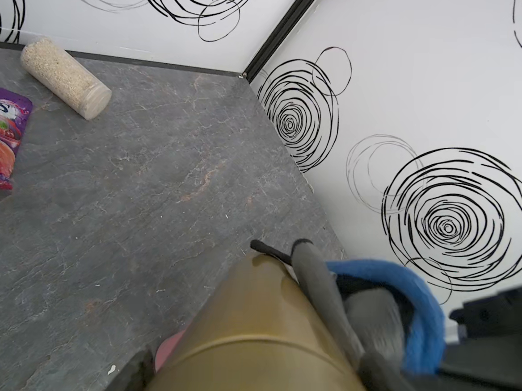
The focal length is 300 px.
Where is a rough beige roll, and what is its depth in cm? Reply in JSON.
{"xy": [46, 60], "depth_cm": 48.0}
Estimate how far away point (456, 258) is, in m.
0.723
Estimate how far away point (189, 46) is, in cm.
77.4
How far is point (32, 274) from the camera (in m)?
0.382
